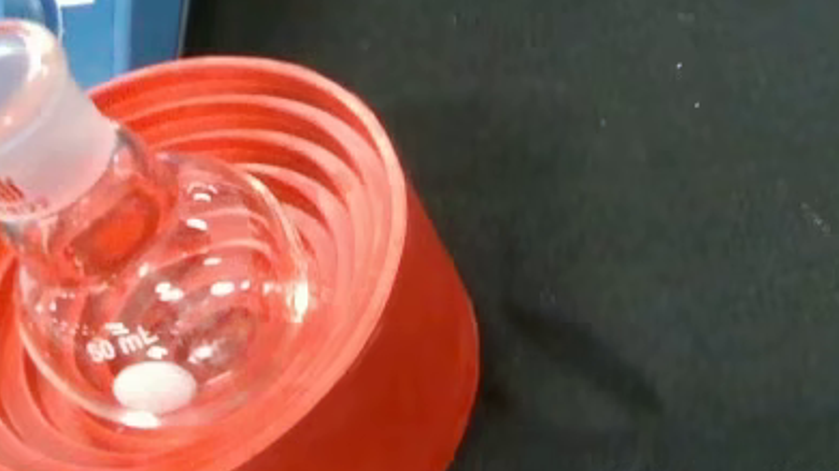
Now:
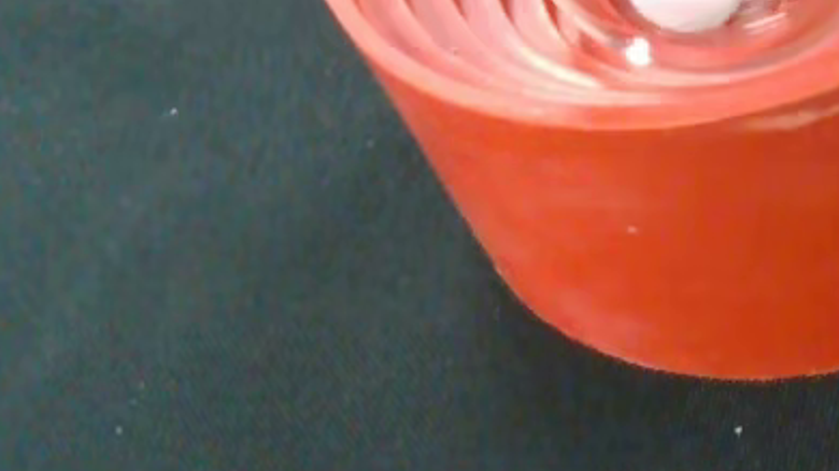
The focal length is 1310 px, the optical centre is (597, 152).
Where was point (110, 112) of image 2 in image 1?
out of view
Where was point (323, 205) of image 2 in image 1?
out of view
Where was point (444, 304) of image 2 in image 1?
out of view
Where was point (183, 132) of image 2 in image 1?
out of view
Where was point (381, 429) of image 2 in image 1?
out of view
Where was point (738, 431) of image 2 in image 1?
out of view
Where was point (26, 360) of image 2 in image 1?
out of view
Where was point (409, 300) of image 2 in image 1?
out of view
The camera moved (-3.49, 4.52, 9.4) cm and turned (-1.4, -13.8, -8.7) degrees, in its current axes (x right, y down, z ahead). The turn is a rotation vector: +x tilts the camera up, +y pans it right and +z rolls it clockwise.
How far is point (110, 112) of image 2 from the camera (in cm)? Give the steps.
Match in image 1: out of view, so can't triangulate
Estimated depth ≈ 22.4 cm
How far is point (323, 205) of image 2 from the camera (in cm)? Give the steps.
Match in image 1: out of view, so can't triangulate
Estimated depth ≈ 19.7 cm
